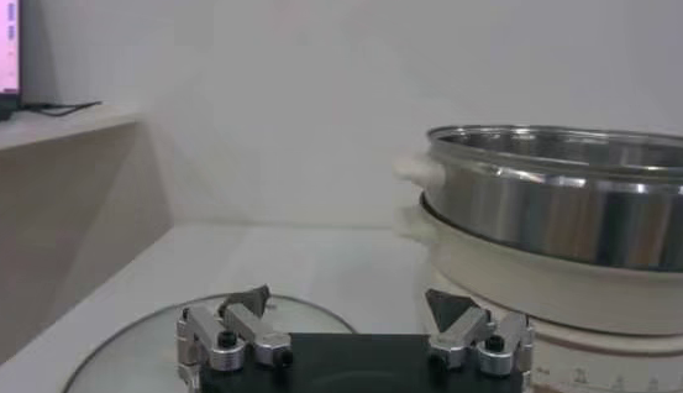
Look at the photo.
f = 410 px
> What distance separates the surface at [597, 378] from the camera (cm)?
Estimated at 32 cm.
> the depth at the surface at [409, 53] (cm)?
Estimated at 69 cm.
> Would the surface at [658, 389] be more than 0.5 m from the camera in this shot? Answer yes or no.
No
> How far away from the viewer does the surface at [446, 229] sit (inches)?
Approximately 15 in.
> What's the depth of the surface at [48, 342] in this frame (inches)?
The surface at [48, 342] sits about 17 in away.
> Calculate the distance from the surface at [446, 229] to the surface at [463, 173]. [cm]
approx 6 cm
